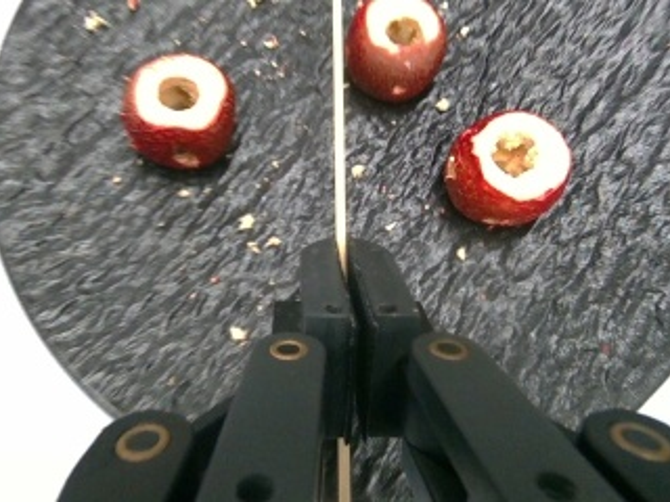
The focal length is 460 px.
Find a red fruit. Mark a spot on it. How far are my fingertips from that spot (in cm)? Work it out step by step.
Where the fingertips would meet: pixel (334, 281), depth ≈ 11.4 cm
Red fruit: pixel (179, 99), depth ≈ 12.4 cm
Forward = object depth - fingertip depth = 12.4 - 11.4 = 1.0 cm
Right of the fingertips ≈ -4.2 cm
Down from the fingertips ≈ -4.9 cm
Straight-line distance = sqrt(forward^2 + right^2 + down^2) = sqrt(1.0^2 + (-4.2)^2 + (-4.9)^2) = 6.5 cm
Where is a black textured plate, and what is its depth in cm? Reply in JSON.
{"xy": [581, 291], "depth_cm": 12.2}
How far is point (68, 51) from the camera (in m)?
0.134
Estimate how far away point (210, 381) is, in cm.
11.4
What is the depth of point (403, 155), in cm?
13.7
